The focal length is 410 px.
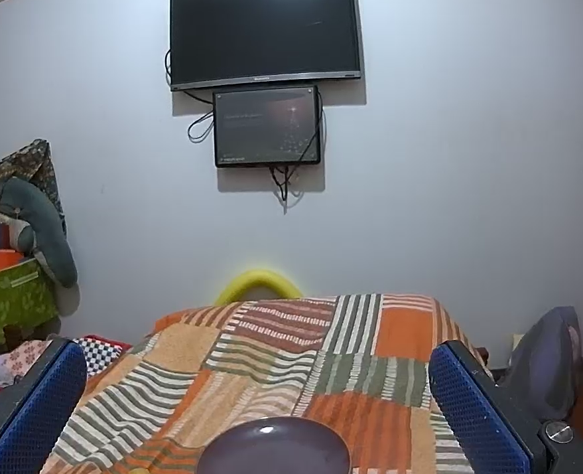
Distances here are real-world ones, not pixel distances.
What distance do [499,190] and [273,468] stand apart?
4.613 ft

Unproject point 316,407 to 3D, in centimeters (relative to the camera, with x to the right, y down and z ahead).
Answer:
(4.3, 26.9, 61.0)

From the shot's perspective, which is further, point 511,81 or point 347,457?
point 511,81

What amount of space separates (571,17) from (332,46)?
1.138 meters

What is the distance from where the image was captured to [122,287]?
5.645 feet

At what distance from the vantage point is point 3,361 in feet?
3.341

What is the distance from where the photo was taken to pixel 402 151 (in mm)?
1505

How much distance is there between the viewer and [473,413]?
9.2 cm

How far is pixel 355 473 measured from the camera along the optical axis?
45.4 centimetres

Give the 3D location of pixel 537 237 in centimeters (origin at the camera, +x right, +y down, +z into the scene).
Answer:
(103.2, 0.5, 149.5)

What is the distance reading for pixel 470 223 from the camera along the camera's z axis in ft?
4.985

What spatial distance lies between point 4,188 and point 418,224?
1771 millimetres

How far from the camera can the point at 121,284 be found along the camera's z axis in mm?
1719

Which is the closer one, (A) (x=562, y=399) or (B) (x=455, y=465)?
(B) (x=455, y=465)

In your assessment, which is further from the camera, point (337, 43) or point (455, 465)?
point (337, 43)

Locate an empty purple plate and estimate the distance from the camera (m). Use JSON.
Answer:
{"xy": [272, 469], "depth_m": 0.471}

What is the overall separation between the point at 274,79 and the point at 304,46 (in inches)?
6.66

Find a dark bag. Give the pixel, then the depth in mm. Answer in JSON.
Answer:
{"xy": [543, 356], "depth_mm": 1310}

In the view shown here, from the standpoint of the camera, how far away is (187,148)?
5.219ft
